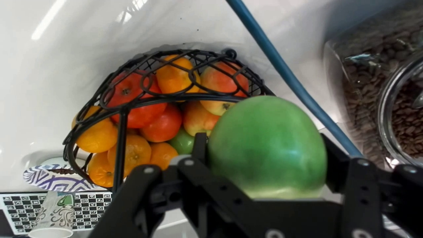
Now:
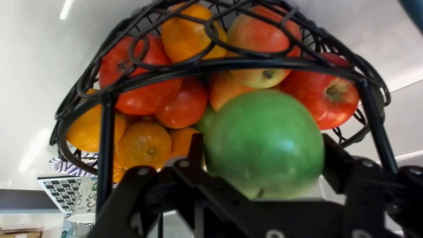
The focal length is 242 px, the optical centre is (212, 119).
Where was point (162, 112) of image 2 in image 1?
[147, 128]
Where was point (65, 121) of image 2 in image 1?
[84, 125]
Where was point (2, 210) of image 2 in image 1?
out of view
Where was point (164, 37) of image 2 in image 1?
[158, 76]
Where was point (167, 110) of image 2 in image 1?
[151, 127]
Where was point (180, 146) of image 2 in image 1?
[157, 156]
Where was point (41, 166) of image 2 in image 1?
[8, 179]
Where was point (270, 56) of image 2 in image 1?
[225, 94]
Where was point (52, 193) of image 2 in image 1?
[8, 211]
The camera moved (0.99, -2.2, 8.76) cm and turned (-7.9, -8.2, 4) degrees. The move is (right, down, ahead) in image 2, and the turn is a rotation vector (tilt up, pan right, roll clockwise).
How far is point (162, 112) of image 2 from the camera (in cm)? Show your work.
Match in image 1: (147, 128)
Lens distortion: small
Without the rotation = (147, 128) rotated by (7.9, 8.2, -4) degrees = (182, 98)
Parallax in x = 182 - 162 = 20 px
Pixels from centre = 182 - 212 = -30 px
Depth = (focal length × move right - pixels from centre × move ahead) / parallax = (242 × 0.99 - (-30) × 8.76) / 20 = (239.58 - (-262.8)) / 20 = 502.38 / 20 = 25.1 cm
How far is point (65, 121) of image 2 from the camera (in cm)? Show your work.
Match in image 1: (84, 125)
Lens distortion: small
Without the rotation = (84, 125) rotated by (7.9, 8.2, -4) degrees = (125, 99)
Parallax in x = 125 - 65 = 60 px
Pixels from centre = 125 - 212 = -87 px
Depth = (focal length × move right - pixels from centre × move ahead) / parallax = (242 × 0.99 - (-87) × 8.76) / 60 = (239.58 - (-762.12)) / 60 = 1001.7 / 60 = 16.7 cm
